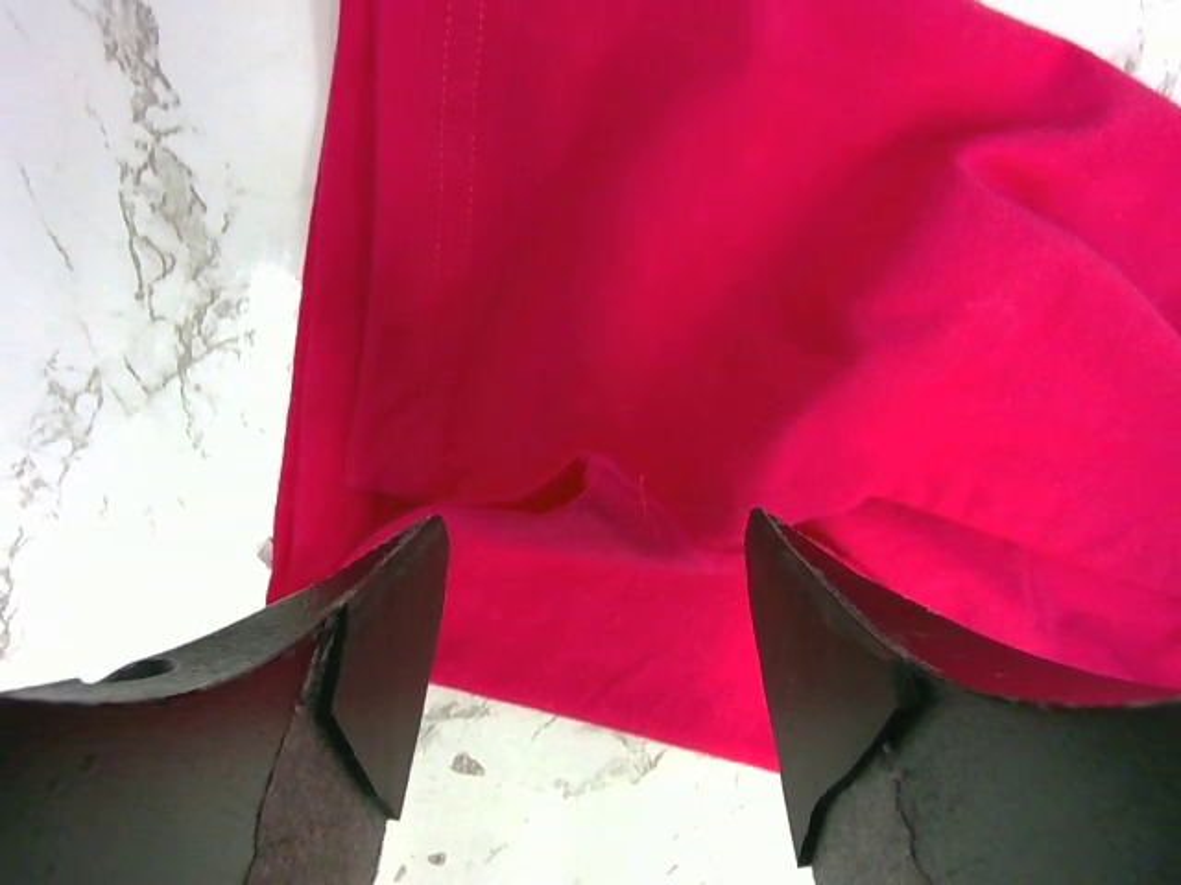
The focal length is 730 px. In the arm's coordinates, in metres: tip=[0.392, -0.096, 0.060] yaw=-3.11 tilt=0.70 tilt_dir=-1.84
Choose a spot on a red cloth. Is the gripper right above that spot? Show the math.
Red cloth: at (667, 266)
Going straight down, the gripper lands at: (555, 482)
Error right in the picture: about 0.030 m
Error up in the picture: about 0.055 m
Picture right, in the arm's axes = (cos(yaw), sin(yaw)) = (cos(-3.11), sin(-3.11)) = (-1.000, -0.032)
Picture up, in the arm's axes = (-sin(yaw), cos(yaw)) = (0.032, -1.000)
Move = error right * picture right + error up * picture up = 0.030 * (-1.000, -0.032) + 0.055 * (0.032, -1.000) = (-0.028, -0.056) m
Target = tip + move = (0.392, -0.096) + (-0.028, -0.056) = (0.364, -0.152) m
Length of the move = sqrt((-0.028)^2 + (-0.056)^2) = 0.063 m
Lined up (within 0.02 m)? 0.063 >= 0.02, so no
